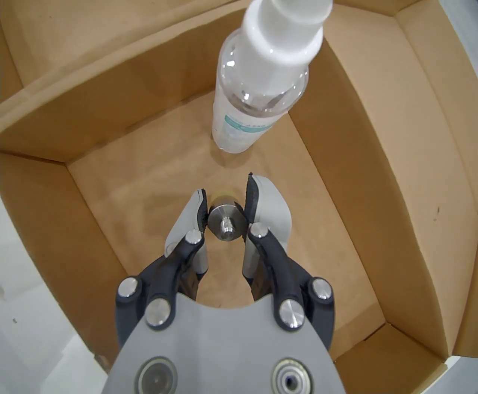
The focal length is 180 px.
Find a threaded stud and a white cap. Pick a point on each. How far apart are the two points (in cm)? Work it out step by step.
Threaded stud: pixel (226, 221), depth ≈ 10.2 cm
White cap: pixel (261, 81), depth ≈ 6.1 cm
Difference in the image plane ≈ 5.8 cm
Depth difference = 10.2 - 6.1 = 4.1 cm
Total distance = √(difference in the image plane² + depth difference²) = √(5.8² + 4.1²) = 7.1 cm
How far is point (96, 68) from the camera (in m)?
0.094
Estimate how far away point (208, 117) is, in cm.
16.4
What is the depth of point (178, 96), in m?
0.150
